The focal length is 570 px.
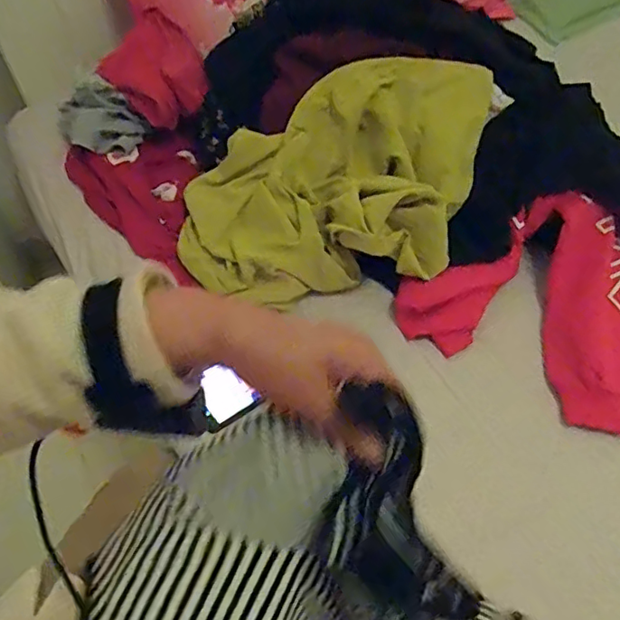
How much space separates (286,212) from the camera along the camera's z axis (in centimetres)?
71.2

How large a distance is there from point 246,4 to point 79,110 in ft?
1.038

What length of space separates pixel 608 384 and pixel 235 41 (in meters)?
0.689

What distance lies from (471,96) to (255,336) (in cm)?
59.1

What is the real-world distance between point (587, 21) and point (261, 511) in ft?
3.989

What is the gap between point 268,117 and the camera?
2.547 feet

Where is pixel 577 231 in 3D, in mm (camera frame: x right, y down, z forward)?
(345, -101, 736)

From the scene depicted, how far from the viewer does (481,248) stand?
0.726 metres

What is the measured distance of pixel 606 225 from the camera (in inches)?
28.97

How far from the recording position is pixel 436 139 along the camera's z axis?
0.754 m

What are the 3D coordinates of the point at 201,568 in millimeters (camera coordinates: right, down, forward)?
(-60, 142, 315)

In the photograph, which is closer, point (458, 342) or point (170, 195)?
point (458, 342)

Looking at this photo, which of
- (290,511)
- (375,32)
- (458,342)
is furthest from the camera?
(375,32)

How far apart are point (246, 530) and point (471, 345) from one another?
468mm

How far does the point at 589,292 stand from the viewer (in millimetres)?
719

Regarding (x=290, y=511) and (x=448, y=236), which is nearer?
(x=290, y=511)

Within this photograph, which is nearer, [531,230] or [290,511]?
[290,511]

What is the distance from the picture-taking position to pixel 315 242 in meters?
0.722

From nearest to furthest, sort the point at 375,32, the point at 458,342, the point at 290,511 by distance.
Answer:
the point at 290,511 < the point at 458,342 < the point at 375,32

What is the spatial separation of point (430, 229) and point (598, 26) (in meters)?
0.746

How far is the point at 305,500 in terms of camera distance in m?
0.317

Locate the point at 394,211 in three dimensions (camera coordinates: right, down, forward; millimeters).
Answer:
(103, -120, 698)

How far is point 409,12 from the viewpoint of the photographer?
0.802 metres
